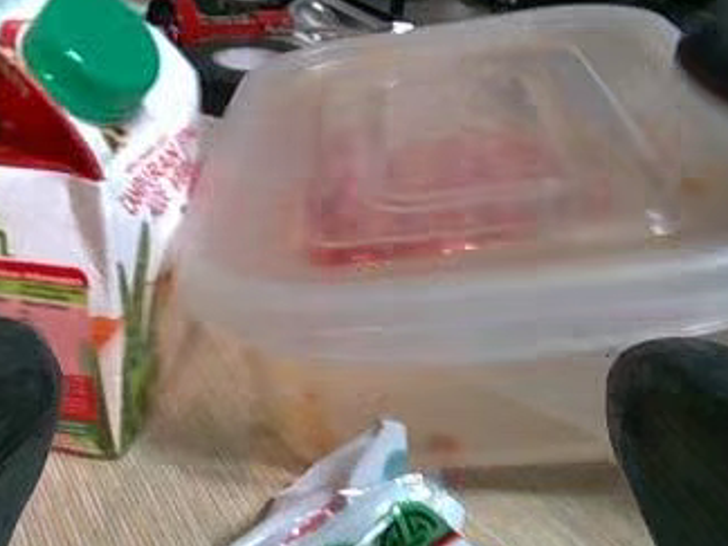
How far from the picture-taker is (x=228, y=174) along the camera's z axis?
23.4cm

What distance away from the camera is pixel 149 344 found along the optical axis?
212mm

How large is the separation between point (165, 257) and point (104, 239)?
0.96 inches

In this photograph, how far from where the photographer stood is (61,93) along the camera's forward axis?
0.597 feet

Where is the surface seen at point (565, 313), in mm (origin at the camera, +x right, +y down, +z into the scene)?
(37, 8, 177)

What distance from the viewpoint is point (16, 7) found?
19.0cm

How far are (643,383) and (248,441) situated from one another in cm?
14.0

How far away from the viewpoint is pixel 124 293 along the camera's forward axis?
19.4 cm

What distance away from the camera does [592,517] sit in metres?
0.213

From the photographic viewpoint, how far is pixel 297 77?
0.291 m

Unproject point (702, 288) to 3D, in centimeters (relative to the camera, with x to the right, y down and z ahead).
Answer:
(6.1, 0.3, 17.4)

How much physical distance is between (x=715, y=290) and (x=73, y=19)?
13.9cm

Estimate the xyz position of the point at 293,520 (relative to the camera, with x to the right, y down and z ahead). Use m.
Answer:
(-0.013, 0.045, 0.164)

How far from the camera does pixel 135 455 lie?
0.697 feet

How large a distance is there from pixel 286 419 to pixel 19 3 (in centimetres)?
11.1

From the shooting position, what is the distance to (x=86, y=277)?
0.618 feet
